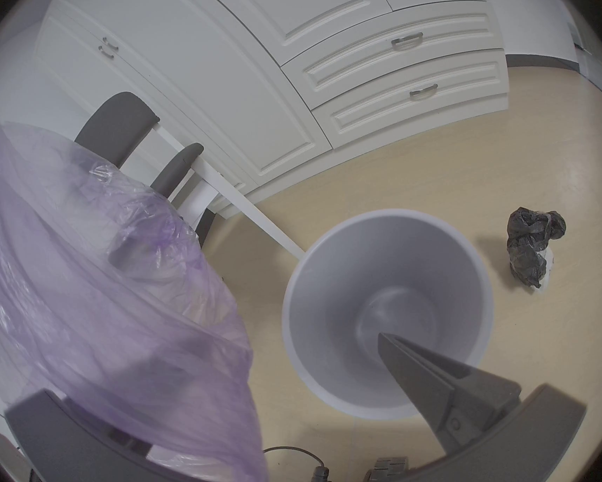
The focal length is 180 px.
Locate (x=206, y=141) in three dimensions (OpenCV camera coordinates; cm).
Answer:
(-40.1, -43.2, 66.7)

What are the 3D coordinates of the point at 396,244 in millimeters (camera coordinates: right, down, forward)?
(135, 4, 242)

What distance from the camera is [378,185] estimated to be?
0.571 m

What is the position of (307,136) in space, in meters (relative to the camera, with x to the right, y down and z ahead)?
(0.028, -0.404, 0.656)

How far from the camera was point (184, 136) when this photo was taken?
640 millimetres

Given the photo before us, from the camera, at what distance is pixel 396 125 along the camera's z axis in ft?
1.899

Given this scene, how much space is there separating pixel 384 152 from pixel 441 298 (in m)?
0.606

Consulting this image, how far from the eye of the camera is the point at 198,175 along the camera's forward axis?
273 millimetres

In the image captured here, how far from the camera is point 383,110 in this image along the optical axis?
0.535 m

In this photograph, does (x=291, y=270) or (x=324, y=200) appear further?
(x=324, y=200)

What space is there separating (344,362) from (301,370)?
0.366 ft

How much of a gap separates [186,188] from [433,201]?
0.574 m

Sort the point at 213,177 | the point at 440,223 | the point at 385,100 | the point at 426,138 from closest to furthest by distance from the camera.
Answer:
the point at 440,223
the point at 213,177
the point at 385,100
the point at 426,138

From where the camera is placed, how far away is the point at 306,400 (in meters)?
0.334

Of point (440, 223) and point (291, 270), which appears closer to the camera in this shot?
point (440, 223)

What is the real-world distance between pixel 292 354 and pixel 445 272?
0.211 metres

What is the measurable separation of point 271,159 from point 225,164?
22.4 centimetres

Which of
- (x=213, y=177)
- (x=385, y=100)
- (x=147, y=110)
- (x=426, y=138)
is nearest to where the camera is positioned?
(x=213, y=177)

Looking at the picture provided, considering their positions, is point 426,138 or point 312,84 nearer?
point 312,84

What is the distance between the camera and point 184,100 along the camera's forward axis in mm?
510

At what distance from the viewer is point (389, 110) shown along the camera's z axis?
53.1 centimetres

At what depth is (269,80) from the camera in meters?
0.480

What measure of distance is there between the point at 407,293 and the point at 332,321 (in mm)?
170
